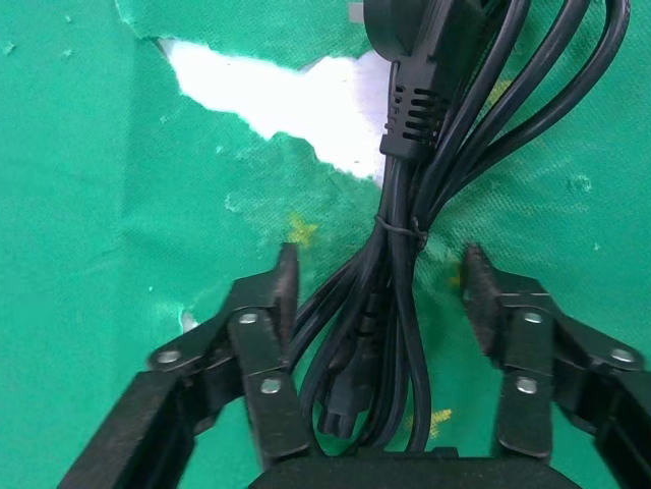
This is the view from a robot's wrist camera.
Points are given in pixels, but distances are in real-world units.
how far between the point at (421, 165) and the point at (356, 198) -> 50 mm
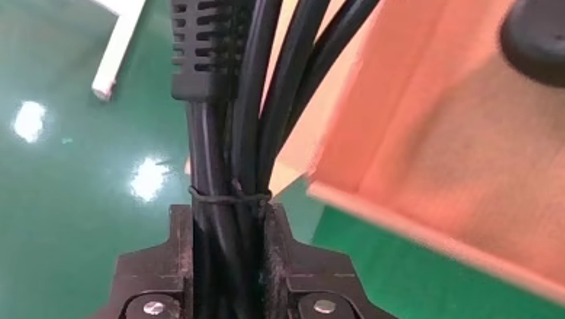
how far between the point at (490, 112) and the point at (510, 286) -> 95 mm
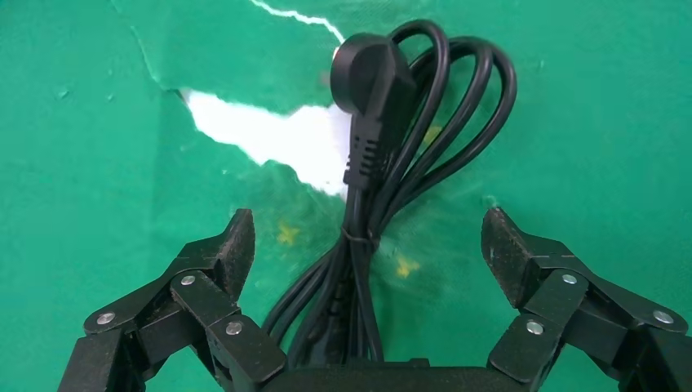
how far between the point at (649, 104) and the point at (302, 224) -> 201 mm
